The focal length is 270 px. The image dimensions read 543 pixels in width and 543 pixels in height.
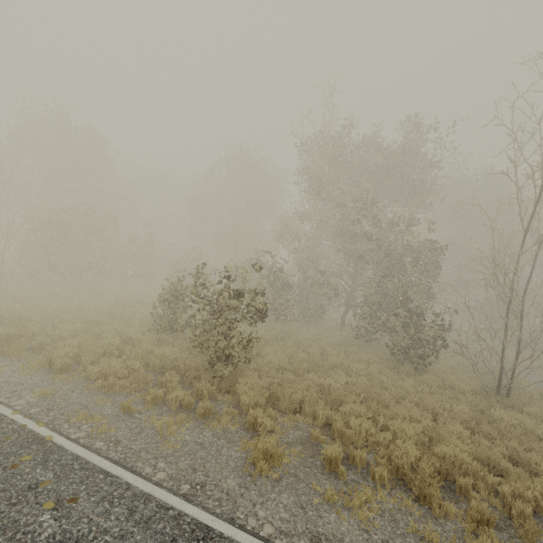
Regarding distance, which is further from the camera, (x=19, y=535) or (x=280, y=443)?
(x=280, y=443)

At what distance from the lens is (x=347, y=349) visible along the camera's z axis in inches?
552

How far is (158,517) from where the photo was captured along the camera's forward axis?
3.77 metres

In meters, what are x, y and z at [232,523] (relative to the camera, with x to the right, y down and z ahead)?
(-0.56, 3.61, 3.89)

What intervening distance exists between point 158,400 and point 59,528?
11.5ft

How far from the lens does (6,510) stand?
3498mm

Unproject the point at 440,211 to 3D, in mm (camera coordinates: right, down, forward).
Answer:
(15674, -5539, 25141)

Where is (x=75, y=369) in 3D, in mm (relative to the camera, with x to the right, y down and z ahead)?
(-5594, 2803, 7766)

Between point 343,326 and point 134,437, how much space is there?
1611 centimetres

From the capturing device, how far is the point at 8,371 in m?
7.34

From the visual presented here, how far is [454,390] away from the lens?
35.2 ft

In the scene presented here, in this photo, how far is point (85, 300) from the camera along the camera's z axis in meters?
16.6

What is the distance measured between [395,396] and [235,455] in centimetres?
631

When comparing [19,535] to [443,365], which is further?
[443,365]

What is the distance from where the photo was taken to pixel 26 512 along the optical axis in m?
3.51

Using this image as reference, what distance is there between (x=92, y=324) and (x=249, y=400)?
30.0ft

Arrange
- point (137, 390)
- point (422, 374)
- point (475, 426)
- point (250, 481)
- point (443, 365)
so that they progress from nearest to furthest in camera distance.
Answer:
point (250, 481), point (137, 390), point (475, 426), point (422, 374), point (443, 365)

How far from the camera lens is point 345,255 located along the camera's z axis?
15.7 metres

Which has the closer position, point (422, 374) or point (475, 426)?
point (475, 426)

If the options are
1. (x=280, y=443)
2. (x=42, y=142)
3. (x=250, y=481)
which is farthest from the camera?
(x=42, y=142)

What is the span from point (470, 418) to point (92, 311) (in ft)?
53.5

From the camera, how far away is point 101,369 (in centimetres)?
749
